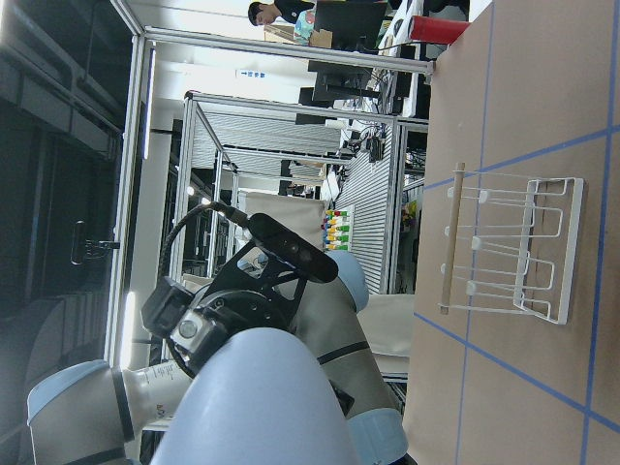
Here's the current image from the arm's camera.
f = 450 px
[request] What's the distance to the point at (454,274) from the camera position?
[reply] Roughly 1131mm from the viewpoint.
[request] Tell which is farther away: the point at (604,300) or the point at (545,374).
[reply] That would be the point at (545,374).
[request] does the point at (551,155) sit further than 2000mm away from the lens
[reply] no
